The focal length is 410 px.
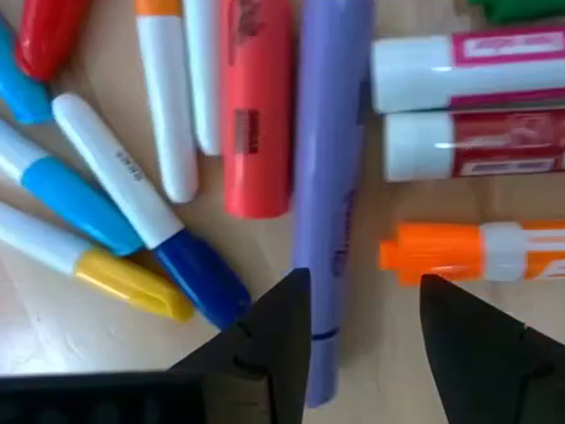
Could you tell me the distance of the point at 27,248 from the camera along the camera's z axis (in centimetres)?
14.4

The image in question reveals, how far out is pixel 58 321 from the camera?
0.519ft

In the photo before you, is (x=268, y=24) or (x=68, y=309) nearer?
(x=268, y=24)

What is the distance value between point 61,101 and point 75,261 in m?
0.049

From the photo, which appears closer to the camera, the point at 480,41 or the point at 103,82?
the point at 480,41

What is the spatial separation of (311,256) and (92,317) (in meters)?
0.089

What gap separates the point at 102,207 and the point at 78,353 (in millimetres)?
64

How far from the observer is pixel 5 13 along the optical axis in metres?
0.128

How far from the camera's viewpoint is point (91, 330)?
15.7 cm

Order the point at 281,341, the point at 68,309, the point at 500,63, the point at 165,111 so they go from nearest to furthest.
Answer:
1. the point at 281,341
2. the point at 500,63
3. the point at 165,111
4. the point at 68,309

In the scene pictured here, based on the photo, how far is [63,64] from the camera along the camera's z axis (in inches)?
5.11

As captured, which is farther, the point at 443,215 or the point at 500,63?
the point at 443,215

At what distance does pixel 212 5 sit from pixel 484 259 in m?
0.097

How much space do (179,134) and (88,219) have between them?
0.040 meters

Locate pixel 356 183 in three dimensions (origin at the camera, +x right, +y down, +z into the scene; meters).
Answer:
(0.021, -0.008, 0.113)

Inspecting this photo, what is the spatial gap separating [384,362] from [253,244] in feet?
0.198

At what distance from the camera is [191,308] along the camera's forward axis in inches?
5.52

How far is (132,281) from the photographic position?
0.447ft

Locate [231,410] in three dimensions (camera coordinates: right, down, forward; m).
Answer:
(-0.006, 0.022, 0.046)

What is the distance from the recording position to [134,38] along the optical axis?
124 millimetres

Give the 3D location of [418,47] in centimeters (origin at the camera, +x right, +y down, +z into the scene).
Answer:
(3.3, -4.0, 9.7)

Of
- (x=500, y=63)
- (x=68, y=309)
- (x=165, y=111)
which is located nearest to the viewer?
(x=500, y=63)

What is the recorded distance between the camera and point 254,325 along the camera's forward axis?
7.5 centimetres
